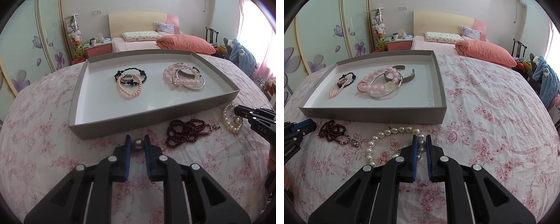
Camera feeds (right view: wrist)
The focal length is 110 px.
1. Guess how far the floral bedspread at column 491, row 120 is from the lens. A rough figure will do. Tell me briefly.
6 in from the camera.
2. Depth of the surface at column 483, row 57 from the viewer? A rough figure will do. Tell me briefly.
About 33 in from the camera.
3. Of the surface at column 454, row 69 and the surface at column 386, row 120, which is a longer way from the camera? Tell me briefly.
My answer is the surface at column 454, row 69.
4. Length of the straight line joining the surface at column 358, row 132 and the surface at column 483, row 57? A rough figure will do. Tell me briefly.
About 46 in.
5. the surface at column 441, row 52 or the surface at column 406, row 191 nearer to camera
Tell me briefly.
Going with the surface at column 406, row 191.
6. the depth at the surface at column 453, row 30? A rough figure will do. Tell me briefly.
The depth is 60 in.
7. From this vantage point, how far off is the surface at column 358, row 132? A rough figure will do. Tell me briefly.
5 in from the camera.
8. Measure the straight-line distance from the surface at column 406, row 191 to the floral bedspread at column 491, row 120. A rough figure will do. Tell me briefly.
~6 in
